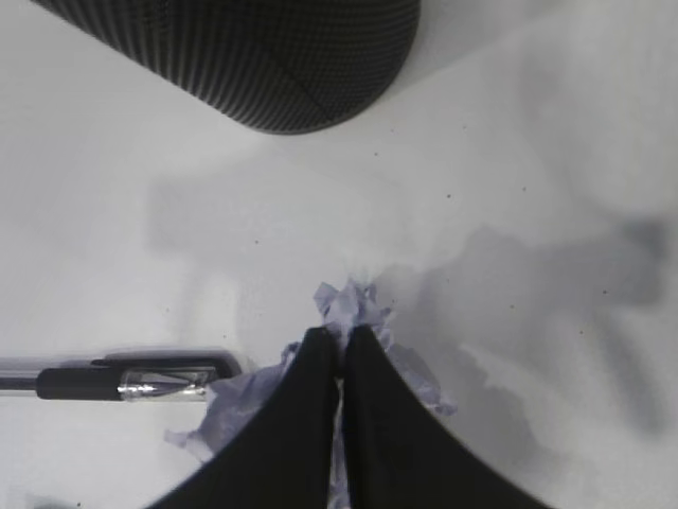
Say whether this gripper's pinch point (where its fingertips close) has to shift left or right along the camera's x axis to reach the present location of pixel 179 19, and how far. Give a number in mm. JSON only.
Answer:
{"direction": "left", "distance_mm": 25}

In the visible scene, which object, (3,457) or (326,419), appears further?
(3,457)

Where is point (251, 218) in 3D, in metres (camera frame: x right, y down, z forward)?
(-0.029, -0.005, 0.170)

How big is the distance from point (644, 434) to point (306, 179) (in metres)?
0.120

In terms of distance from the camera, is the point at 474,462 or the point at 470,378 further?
the point at 470,378

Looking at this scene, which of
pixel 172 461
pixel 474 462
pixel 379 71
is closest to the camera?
pixel 474 462

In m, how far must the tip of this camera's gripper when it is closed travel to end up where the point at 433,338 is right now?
0.046

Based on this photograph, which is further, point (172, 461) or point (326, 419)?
point (172, 461)

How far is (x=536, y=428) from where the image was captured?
0.489 feet

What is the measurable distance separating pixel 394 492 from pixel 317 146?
4.73 inches

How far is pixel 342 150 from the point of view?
0.164 meters

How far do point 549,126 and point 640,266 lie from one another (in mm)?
46

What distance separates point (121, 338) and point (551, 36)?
0.166 m

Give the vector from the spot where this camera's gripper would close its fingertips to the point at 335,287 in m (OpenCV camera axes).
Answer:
(-0.001, -0.009, 0.041)

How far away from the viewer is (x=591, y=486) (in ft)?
0.477

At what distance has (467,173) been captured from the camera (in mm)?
155

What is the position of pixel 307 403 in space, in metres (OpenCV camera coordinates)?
(-0.005, 0.027, 0.085)

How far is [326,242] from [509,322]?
0.059 metres

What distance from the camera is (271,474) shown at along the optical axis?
6.6cm

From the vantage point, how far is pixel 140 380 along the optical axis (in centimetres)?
16.9

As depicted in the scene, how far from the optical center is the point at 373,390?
3.47 inches

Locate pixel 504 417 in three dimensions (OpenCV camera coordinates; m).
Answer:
(0.047, 0.053, 0.151)

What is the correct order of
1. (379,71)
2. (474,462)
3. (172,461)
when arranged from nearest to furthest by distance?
(474,462) → (379,71) → (172,461)

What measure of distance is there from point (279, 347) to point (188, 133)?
7.7cm

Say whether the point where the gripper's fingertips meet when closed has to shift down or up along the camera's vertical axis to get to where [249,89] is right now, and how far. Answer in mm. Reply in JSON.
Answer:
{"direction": "up", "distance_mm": 59}

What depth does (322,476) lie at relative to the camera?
0.217ft

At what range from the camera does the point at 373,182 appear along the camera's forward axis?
161 mm
